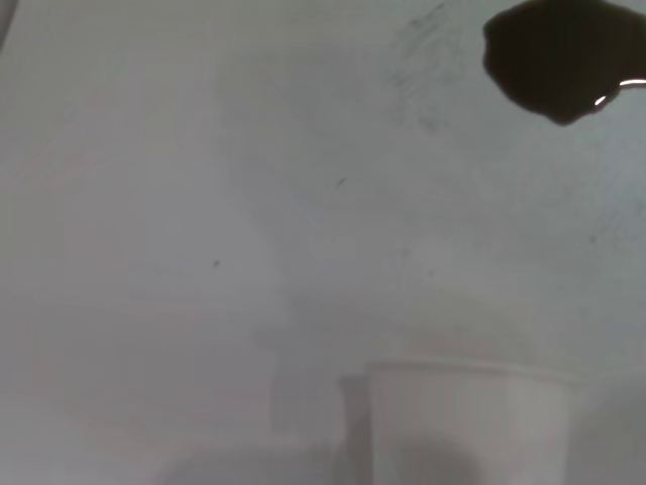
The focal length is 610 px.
The estimated depth of the spot at pixel (x=54, y=94) from the camera is 38.4 cm.
The spot at pixel (x=338, y=341) and the spot at pixel (x=287, y=386) are 3.2 cm apart.
Of the spot at pixel (x=338, y=341) and the spot at pixel (x=235, y=103), nearest the camera position is the spot at pixel (x=338, y=341).
Taking depth into account, the spot at pixel (x=472, y=169) and the spot at pixel (x=338, y=440) are 14.8 cm apart.
